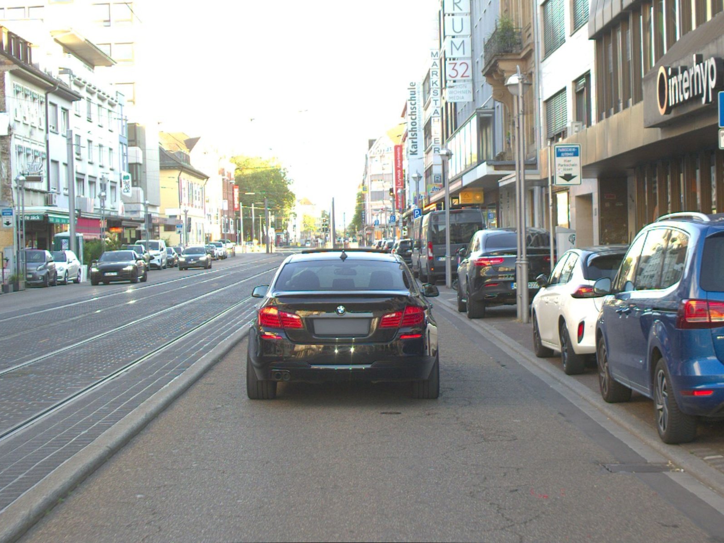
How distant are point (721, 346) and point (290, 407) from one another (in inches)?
192

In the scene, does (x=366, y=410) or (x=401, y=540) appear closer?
(x=401, y=540)

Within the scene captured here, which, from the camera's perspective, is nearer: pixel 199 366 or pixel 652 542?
pixel 652 542

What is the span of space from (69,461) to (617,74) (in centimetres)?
3164

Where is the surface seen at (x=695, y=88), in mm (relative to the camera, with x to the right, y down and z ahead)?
(4596, -2512, 21386)

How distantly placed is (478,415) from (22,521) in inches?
253

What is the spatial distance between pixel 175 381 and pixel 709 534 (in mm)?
8995

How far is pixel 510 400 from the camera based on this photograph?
15.2 meters

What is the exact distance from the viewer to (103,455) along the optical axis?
1078 centimetres

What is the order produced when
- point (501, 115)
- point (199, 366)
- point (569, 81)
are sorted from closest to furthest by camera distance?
point (199, 366)
point (569, 81)
point (501, 115)

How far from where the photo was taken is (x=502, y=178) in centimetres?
5970

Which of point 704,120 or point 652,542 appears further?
point 704,120

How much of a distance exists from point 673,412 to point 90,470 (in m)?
4.47

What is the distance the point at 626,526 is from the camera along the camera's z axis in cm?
869

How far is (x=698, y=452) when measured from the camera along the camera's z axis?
11.5 meters

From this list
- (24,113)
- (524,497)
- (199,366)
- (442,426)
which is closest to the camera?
(524,497)

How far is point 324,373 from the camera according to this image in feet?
45.5

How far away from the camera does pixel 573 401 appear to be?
601 inches

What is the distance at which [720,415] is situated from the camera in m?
11.0

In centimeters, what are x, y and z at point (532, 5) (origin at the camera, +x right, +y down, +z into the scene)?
(648, -1003, 5883)

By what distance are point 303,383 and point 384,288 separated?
1.21 meters

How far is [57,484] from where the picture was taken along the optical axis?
954 cm

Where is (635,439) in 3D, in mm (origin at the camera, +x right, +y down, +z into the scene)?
(2173, 1329, 12351)
